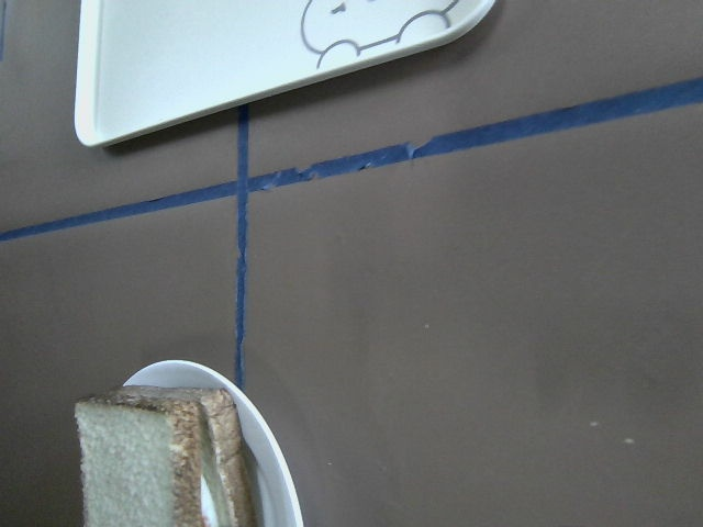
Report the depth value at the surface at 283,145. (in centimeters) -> 32.5
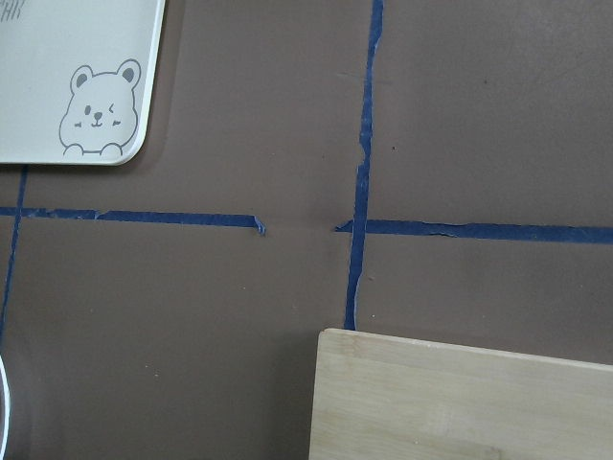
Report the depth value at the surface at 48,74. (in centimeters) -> 49.8
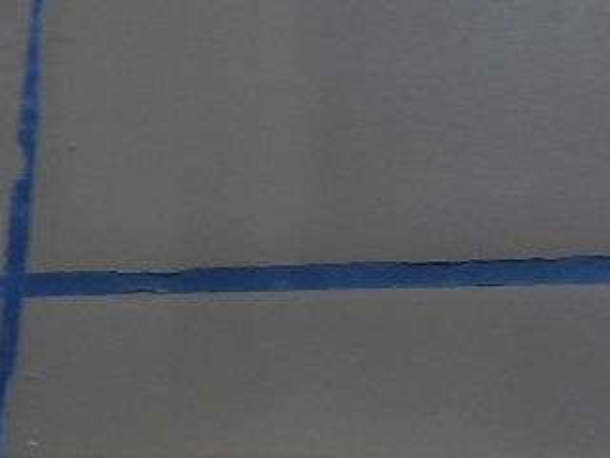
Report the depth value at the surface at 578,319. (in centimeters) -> 31.1
